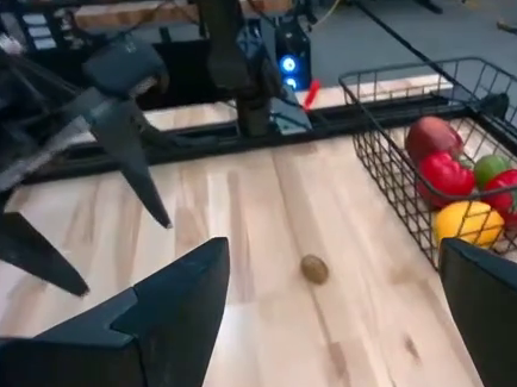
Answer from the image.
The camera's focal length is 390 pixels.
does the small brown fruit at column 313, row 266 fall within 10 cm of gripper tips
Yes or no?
No

